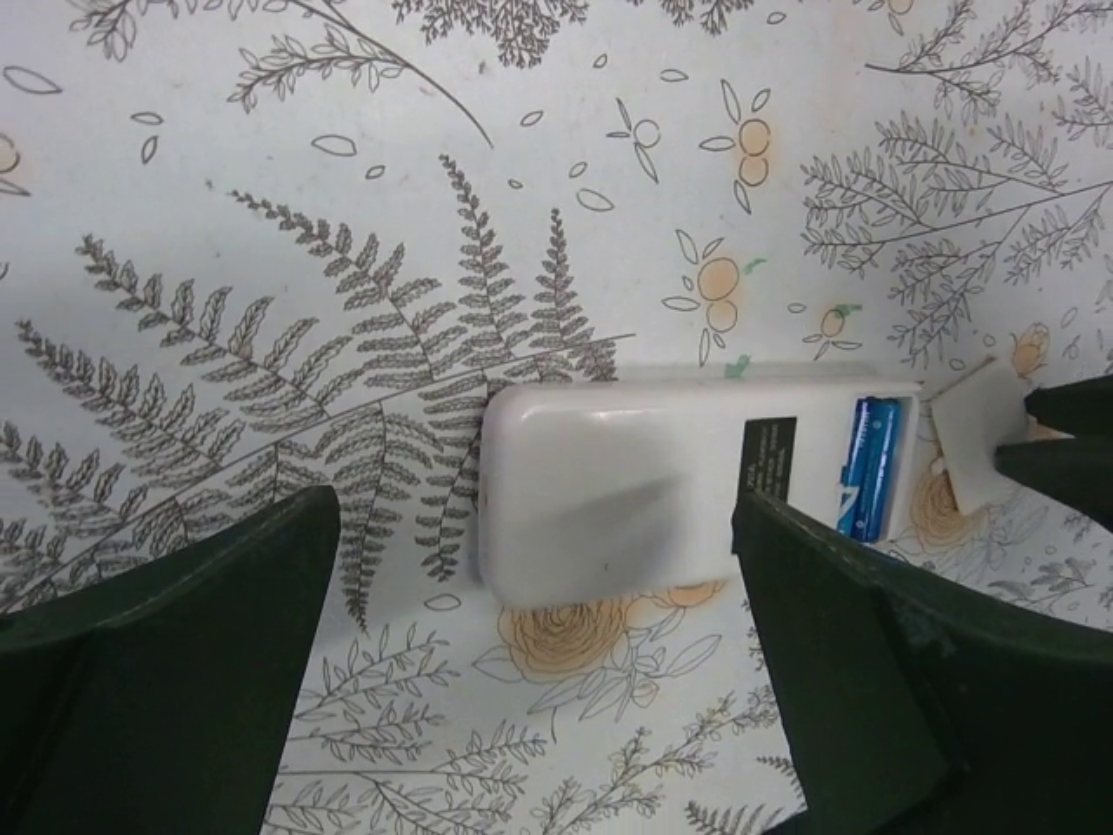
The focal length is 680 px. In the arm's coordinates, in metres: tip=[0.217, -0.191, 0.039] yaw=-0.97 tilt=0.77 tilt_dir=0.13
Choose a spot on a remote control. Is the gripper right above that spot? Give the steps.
Remote control: at (609, 494)
Spot straight below the gripper: (528, 499)
Error right in the picture ≈ 0.020 m
Error up in the picture ≈ -0.001 m
Picture right, in the arm's axes = (cos(yaw), sin(yaw)) = (cos(-0.97), sin(-0.97)) = (0.565, -0.825)
Picture up, in the arm's axes = (-sin(yaw), cos(yaw)) = (0.825, 0.565)
Move = error right × picture right + error up × picture up = 0.020 × (0.565, -0.825) + (-0.001) × (0.825, 0.565) = (0.010, -0.017) m
Target = tip + move = (0.217, -0.191) + (0.010, -0.017) = (0.227, -0.208) m
Distance to move = √(0.010² + (-0.017)²) = 0.01972 m
Lined up (within 0.02 m)? 0.01972 < 0.02, so yes
